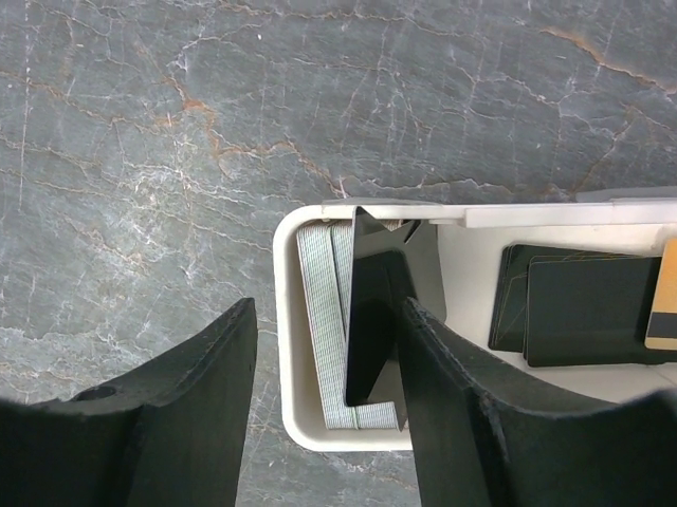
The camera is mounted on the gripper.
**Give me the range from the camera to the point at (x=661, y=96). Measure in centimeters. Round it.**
Roughly 22 cm from the viewpoint.

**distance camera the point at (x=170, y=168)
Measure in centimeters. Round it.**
About 23 cm.

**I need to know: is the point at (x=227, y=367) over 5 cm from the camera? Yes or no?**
yes

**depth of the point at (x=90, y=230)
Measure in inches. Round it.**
Depth: 9 in.

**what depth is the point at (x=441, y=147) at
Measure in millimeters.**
222 mm, roughly.

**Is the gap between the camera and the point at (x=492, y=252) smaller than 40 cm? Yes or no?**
yes

